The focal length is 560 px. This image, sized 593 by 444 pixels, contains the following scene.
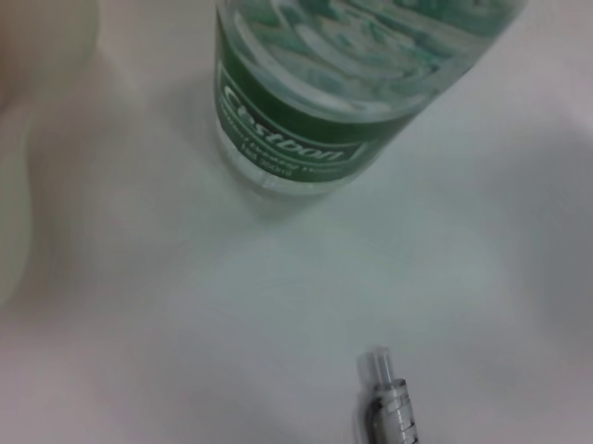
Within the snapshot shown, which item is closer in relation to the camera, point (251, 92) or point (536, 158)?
point (251, 92)

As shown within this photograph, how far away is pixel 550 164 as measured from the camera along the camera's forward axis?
22.0 cm

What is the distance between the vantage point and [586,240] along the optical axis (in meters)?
0.216

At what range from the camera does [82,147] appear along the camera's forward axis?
0.196 meters

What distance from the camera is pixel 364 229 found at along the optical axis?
205mm

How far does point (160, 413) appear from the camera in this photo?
185 mm

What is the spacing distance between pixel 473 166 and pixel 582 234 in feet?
0.160

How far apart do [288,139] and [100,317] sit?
0.093 meters

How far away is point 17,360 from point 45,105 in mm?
85

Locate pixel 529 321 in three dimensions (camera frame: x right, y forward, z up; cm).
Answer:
(8.7, 20.7, -3.5)

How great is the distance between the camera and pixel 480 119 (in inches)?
8.62

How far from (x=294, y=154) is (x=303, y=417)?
0.093 metres

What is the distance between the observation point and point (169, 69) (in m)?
0.206

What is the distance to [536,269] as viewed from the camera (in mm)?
211

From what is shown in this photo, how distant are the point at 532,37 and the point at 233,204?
0.455ft

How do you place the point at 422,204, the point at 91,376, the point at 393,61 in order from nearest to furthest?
the point at 393,61 < the point at 91,376 < the point at 422,204

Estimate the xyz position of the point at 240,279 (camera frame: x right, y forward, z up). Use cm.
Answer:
(-1.7, 19.6, -1.9)

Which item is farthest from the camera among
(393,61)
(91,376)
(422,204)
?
(422,204)

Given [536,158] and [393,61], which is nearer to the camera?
[393,61]

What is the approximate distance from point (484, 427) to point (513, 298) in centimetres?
4.7

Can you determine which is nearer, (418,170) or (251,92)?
(251,92)

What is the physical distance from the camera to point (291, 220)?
0.202 meters

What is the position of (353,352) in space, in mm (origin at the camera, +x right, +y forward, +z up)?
(22, 196, -45)
